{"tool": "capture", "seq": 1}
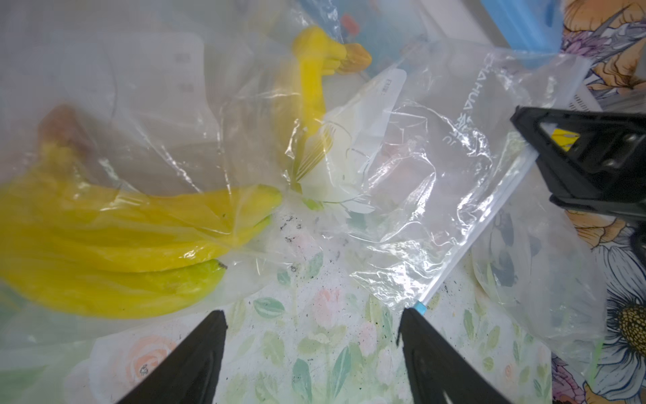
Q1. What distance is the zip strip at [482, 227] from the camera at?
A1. Approximately 7.8 in

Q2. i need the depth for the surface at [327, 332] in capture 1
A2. Approximately 10.8 in

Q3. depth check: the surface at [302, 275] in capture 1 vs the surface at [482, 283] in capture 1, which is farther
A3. The surface at [482, 283] in capture 1

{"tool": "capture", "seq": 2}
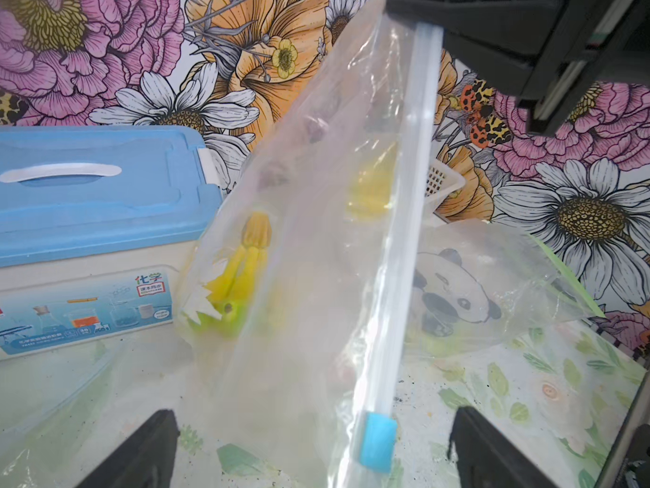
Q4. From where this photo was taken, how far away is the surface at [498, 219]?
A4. Approximately 30.3 in

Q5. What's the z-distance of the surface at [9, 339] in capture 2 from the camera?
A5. Approximately 13.5 in

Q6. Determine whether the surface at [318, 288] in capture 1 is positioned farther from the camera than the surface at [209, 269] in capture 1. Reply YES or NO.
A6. YES

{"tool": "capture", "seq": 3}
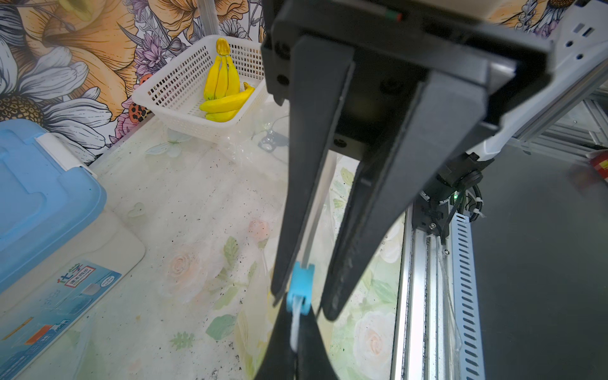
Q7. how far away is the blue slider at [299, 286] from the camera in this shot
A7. Approximately 3.4 in

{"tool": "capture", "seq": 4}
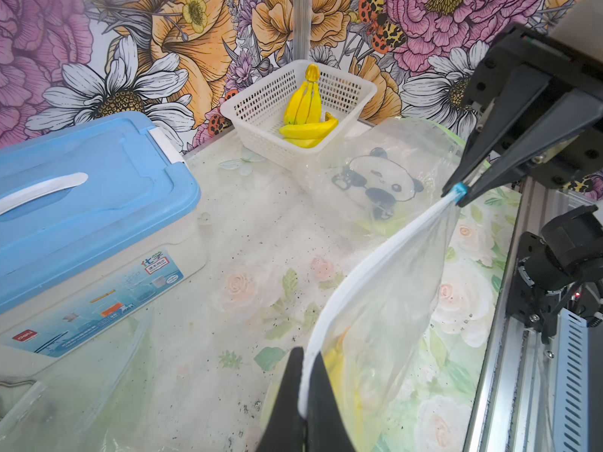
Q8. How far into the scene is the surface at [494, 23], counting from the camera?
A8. Approximately 20.6 in

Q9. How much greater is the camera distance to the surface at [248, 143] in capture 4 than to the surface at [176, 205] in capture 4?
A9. Approximately 12.6 in

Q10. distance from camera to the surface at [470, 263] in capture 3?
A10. Approximately 16.3 in

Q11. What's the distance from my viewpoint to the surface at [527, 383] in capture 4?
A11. Approximately 14.6 in

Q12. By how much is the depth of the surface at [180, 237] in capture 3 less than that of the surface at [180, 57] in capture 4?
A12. 5.1 in

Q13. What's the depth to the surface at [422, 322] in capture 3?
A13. Approximately 14.1 in

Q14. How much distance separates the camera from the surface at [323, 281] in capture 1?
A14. Approximately 10.9 in

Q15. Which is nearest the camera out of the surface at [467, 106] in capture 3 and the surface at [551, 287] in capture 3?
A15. The surface at [467, 106] in capture 3

